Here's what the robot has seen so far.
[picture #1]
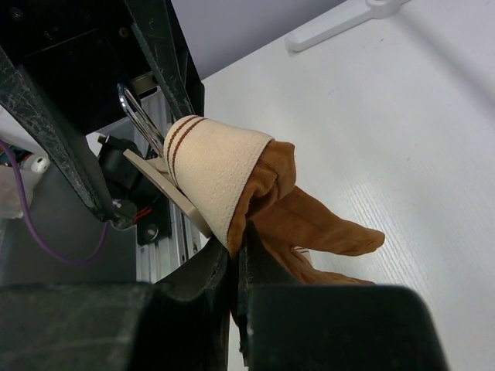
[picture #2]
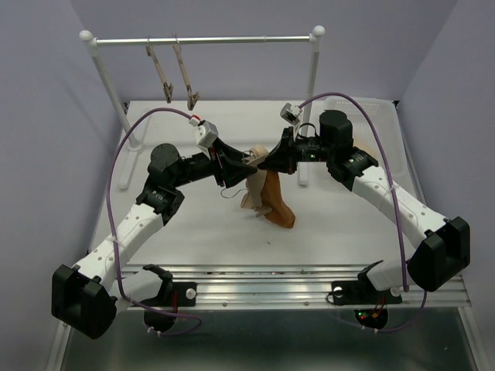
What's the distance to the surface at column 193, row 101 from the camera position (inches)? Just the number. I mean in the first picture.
7.0
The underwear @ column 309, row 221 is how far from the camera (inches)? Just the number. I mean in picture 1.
6.0
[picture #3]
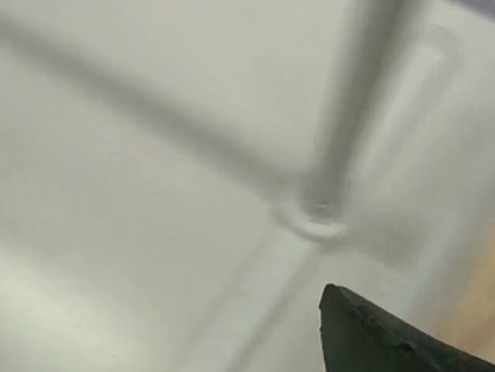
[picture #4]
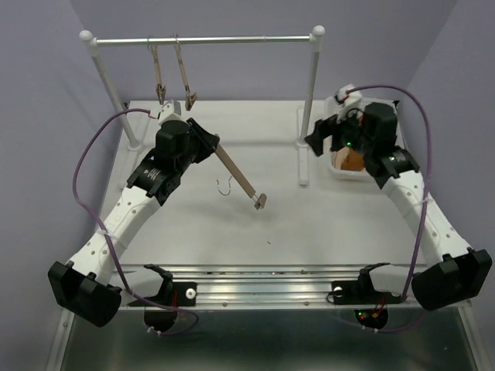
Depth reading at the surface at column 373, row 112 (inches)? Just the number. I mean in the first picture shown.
18.4
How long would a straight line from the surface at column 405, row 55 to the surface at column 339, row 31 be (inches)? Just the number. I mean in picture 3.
2.3
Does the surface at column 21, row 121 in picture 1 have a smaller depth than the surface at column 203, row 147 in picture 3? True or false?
True
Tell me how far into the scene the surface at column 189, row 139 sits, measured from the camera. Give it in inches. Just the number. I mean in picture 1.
4.3
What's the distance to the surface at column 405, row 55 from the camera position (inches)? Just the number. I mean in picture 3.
20.2
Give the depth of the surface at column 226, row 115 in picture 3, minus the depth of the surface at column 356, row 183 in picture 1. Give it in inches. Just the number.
2.7
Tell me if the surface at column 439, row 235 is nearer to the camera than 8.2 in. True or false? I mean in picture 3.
False
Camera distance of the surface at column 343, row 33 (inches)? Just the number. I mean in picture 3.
21.2
